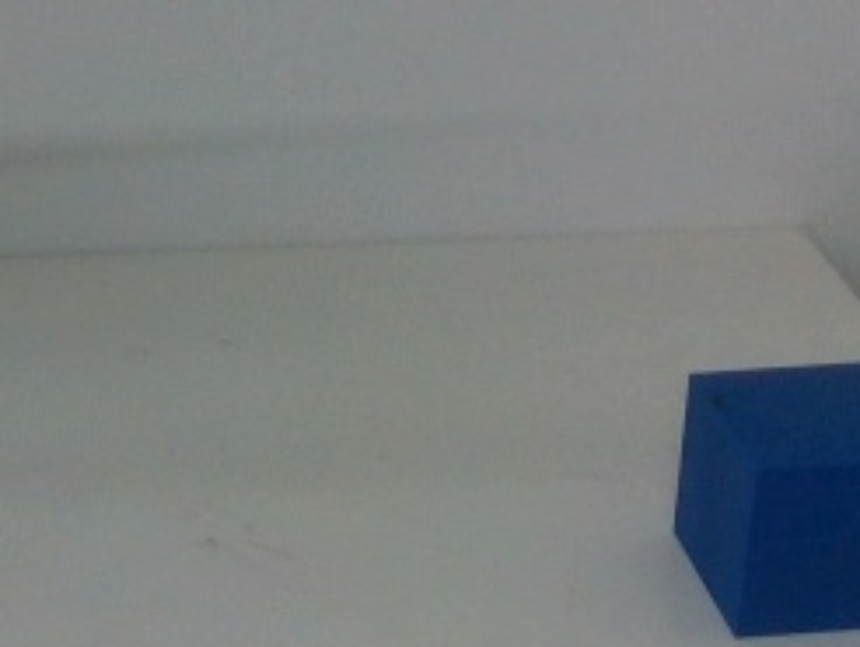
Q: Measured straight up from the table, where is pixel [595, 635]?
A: 0 millimetres
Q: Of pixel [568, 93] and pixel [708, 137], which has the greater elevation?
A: Pixel [568, 93]
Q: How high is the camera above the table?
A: 240 millimetres
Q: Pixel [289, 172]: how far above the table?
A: 31 millimetres
